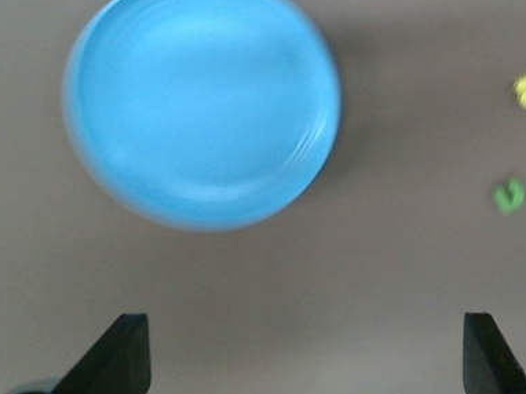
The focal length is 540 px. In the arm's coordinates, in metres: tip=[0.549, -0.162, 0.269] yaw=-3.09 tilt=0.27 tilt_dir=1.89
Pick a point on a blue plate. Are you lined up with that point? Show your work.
Blue plate: at (201, 88)
Going straight down, the gripper lands at: (301, 85)
Gap right in the image ≈ -0.078 m
Gap up in the image ≈ -0.001 m
Image right, in the arm's axes = (cos(yaw), sin(yaw)) = (cos(-3.09), sin(-3.09)) = (-0.999, -0.052)
Image up, in the arm's axes = (-sin(yaw), cos(yaw)) = (0.052, -0.999)
Move = gap right × image right + gap up × image up = -0.078 × (-0.999, -0.052) + (-0.001) × (0.052, -0.999) = (0.078, 0.005) m
New position = tip + move = (0.549, -0.162) + (0.078, 0.005) = (0.627, -0.157) m
Distance to move = √(0.078² + 0.005²) = 0.078 m
Lined up (within 0.02 m)? 0.078 ≥ 0.02, so no
